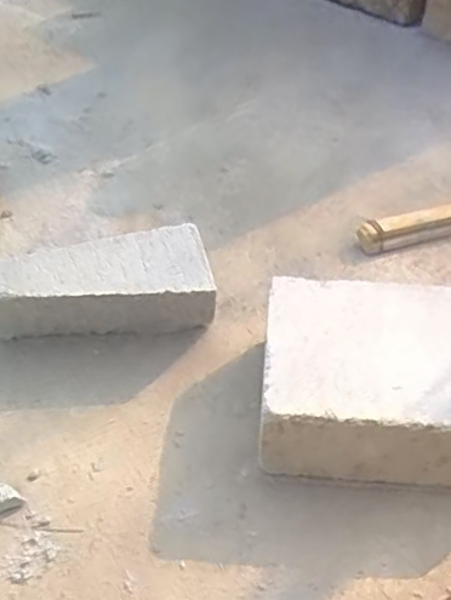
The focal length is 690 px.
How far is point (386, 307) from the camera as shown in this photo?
591mm

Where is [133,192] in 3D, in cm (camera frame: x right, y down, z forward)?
(-10.9, -12.4, 84.5)

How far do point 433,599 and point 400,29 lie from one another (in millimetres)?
1009

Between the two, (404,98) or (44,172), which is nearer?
(44,172)

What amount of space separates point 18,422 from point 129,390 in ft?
0.324

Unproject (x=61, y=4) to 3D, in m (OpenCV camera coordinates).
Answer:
(-0.295, -0.519, 1.325)

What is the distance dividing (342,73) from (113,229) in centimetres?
51.7

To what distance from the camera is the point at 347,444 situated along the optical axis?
0.495 m

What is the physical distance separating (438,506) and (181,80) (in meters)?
0.818

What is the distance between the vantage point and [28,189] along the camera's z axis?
0.842 m

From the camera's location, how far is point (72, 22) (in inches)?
48.47

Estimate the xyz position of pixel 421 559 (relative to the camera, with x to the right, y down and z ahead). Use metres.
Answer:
(0.144, 0.190, 0.482)

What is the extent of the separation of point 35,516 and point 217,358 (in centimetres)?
22.3

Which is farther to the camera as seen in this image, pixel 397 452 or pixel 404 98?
pixel 404 98

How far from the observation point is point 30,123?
980 mm

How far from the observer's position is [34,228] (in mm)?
789

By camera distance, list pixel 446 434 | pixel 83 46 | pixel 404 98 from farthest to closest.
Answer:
pixel 83 46 > pixel 404 98 > pixel 446 434

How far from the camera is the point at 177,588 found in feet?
1.521

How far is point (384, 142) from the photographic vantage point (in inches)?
37.21

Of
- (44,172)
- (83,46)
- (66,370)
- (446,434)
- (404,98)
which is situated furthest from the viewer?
(83,46)

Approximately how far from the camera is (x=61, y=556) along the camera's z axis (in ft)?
1.578

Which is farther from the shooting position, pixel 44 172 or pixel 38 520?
pixel 44 172

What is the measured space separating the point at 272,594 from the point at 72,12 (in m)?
1.116
